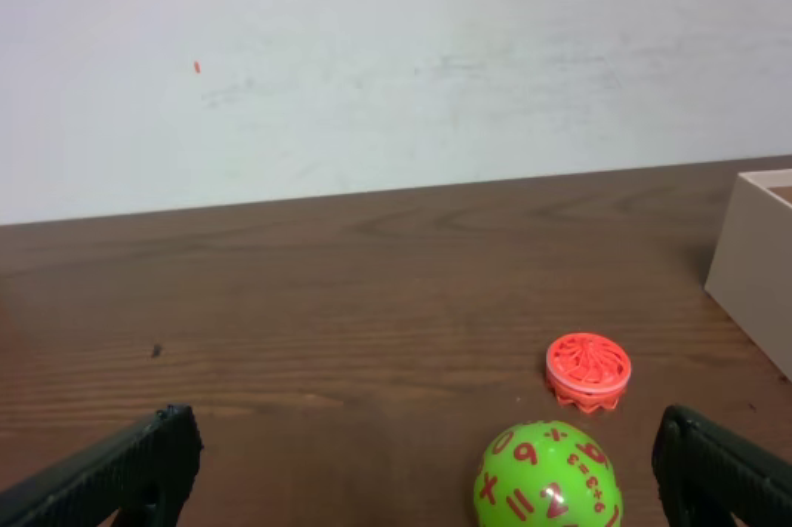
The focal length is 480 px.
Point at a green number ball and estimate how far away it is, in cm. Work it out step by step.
Position in the image: (548, 475)
Edges: (478, 473), (613, 473)
Size in the image = 613 - 478 = 135 px
True size ≈ 5.8 cm
Distance from the camera = focal length × true size / size in the image = 480 × 5.8 / 135 = 20.6 cm
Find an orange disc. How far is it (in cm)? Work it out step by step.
Position in the image: (589, 370)
Edges: (546, 372), (629, 372)
Size in the image = 629 - 546 = 83 px
True size ≈ 5.0 cm
Distance from the camera = focal length × true size / size in the image = 480 × 5.0 / 83 = 28.9 cm
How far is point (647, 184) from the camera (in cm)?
57.3
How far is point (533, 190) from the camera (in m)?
0.581
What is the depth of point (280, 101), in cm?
54.1
